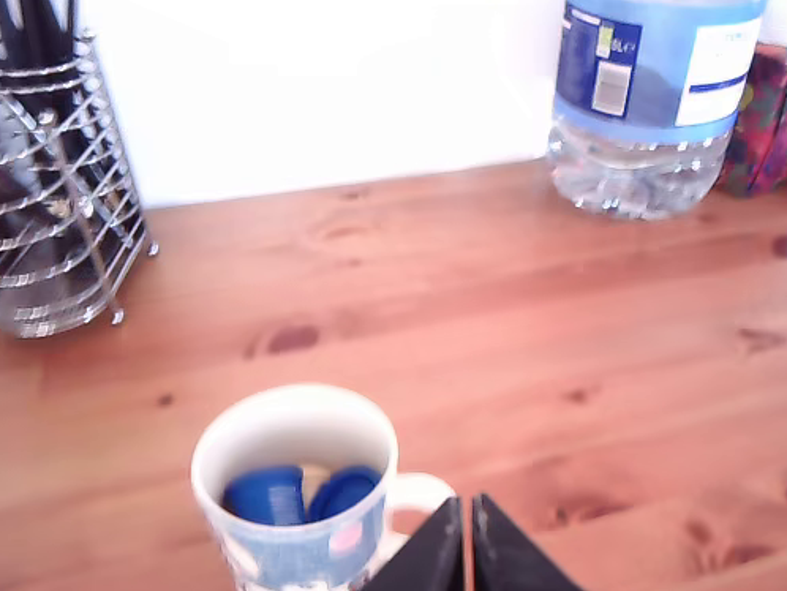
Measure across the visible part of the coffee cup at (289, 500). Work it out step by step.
True span ≈ 8.7 cm
Edges: (225, 558), (385, 415)
Span in pixels = sqrt((385 - 225)^2 + (558 - 415)^2) = 215 px
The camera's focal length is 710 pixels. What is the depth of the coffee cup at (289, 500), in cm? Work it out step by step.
Distance from the camera = focal length * true span / span in pixels = 710 * 8.7 / 215 = 28.7 cm
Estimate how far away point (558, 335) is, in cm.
49.4
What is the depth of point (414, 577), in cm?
9.6
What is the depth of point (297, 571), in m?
0.281
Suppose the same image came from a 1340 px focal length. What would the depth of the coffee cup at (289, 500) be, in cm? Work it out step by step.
Distance from the camera = focal length * true span / span in pixels = 1340 * 8.7 / 215 = 54.2 cm
